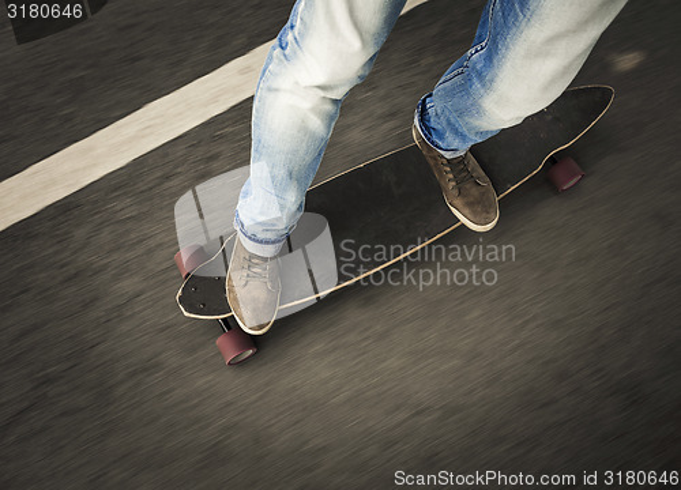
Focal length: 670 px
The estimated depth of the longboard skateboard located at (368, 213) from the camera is 1.36 m.
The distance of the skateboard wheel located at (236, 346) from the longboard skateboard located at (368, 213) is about 0.37 m.
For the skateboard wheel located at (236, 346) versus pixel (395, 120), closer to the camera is the skateboard wheel located at (236, 346).
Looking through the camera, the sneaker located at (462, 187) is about 1.34 m away.
